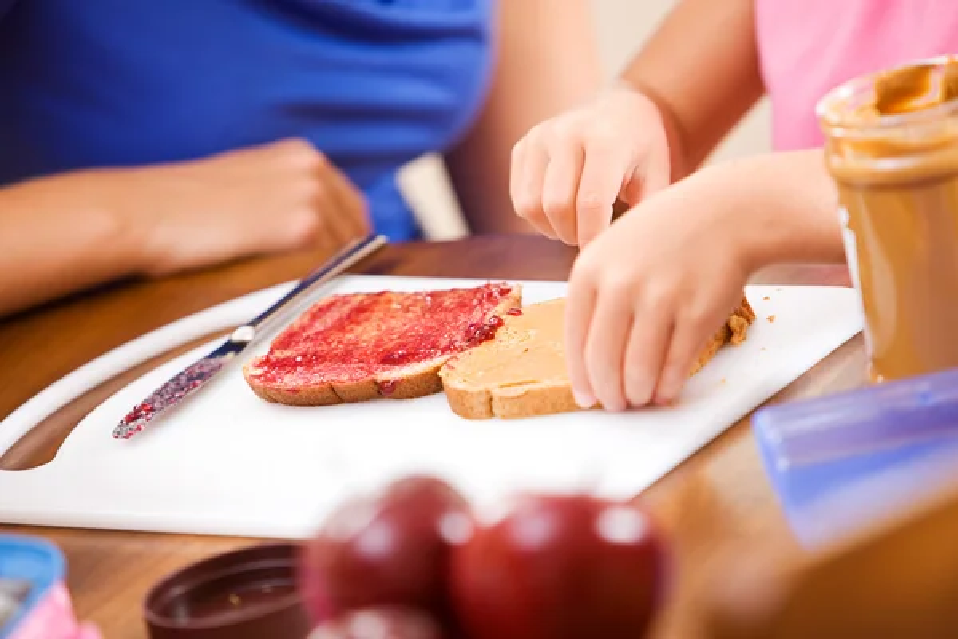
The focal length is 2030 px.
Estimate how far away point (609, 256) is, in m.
0.743
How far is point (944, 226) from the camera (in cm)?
68.9
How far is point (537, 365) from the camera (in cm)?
83.4
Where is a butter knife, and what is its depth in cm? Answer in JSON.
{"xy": [238, 341], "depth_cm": 95.4}
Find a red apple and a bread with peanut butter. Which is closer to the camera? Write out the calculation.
Red apple: at (385, 551), depth ≈ 54.6 cm
Bread with peanut butter: at (538, 366), depth ≈ 83.1 cm
Comparison: 54.6 < 83.1
Answer: red apple
